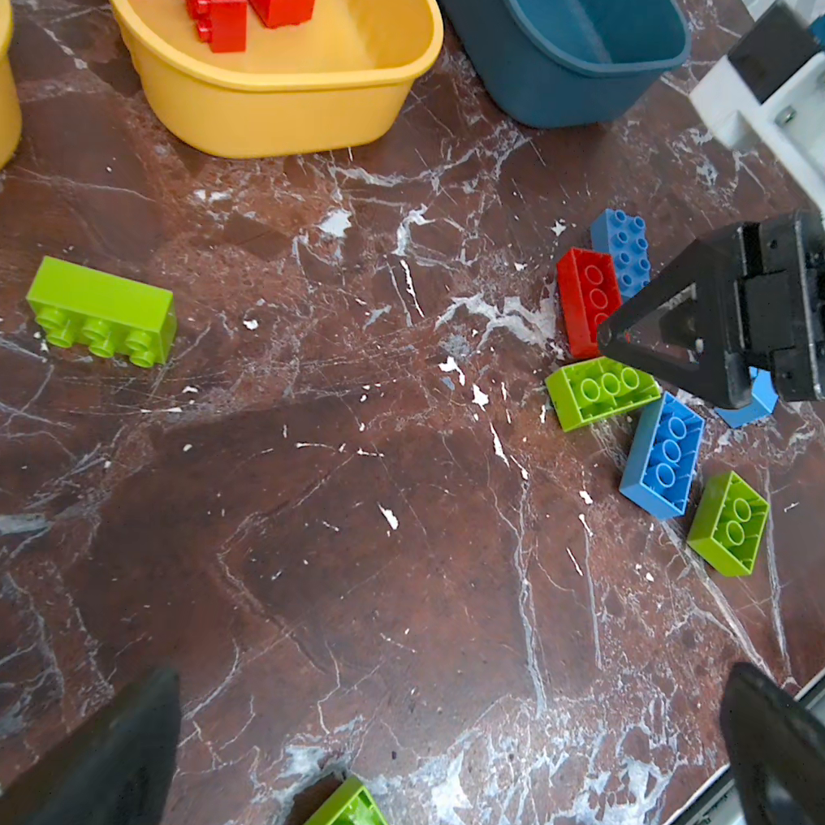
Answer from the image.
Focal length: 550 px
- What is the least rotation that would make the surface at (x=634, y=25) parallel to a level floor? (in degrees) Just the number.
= 85
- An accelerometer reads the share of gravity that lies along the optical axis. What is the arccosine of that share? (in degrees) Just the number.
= 26
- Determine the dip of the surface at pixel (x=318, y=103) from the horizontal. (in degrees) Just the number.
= 80
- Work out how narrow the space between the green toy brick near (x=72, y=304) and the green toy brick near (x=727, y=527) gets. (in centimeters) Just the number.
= 28.9
